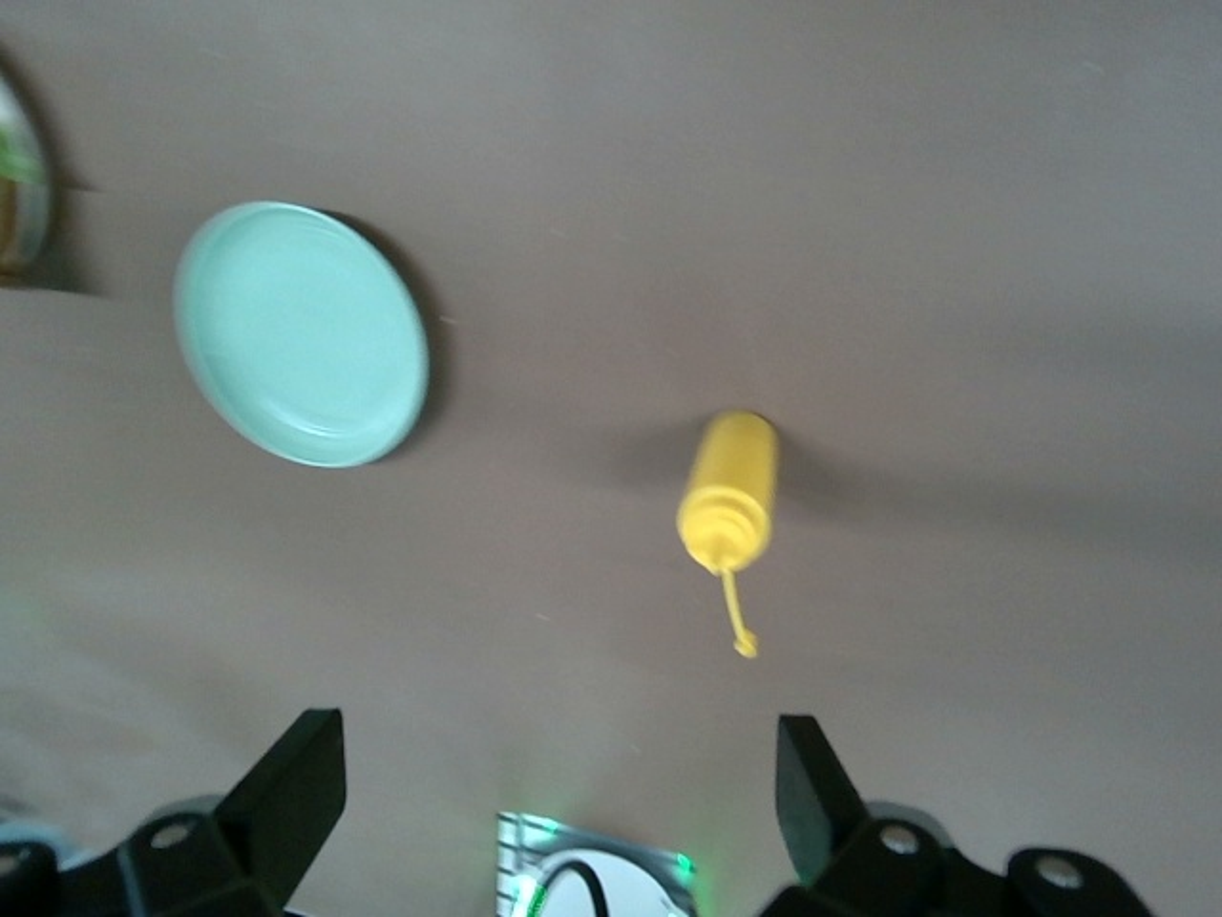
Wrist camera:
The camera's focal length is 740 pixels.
the on-screen vertical direction for getting the plate at 302,342 to the yellow squeeze bottle is down
The side of the image the plate at 302,342 must move toward to reach the yellow squeeze bottle is the right.
